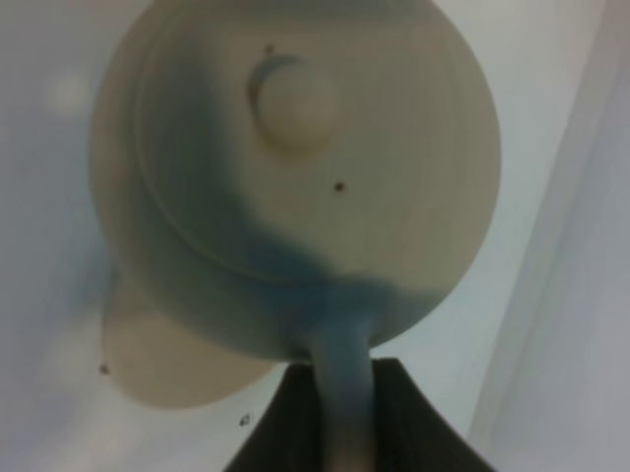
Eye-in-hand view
**Question:** Please tell me the depth of the blurred flat tan disc @ (167,358) as seen from the camera. In cm, please. A rough figure will do. Just the number.
**Answer:** 25

**Question:** How much distance separates the camera from the spot at pixel (27,328), in cm? A rough figure will do. Just the number.
**Answer:** 21

**Question:** How much distance lies between the spot at pixel (614,407) and the blurred flat tan disc @ (167,358), point to point, in cm? A rough figure will do. Just the number.
**Answer:** 40

